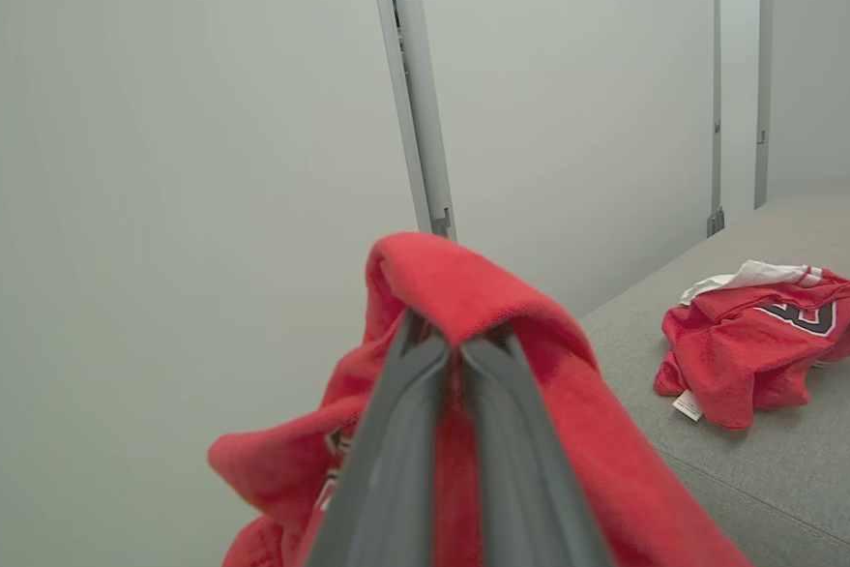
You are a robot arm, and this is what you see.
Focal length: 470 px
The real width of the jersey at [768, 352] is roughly 0.136 meters.
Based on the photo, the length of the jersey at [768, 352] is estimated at 0.195 meters.
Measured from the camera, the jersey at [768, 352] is 0.416 meters away.
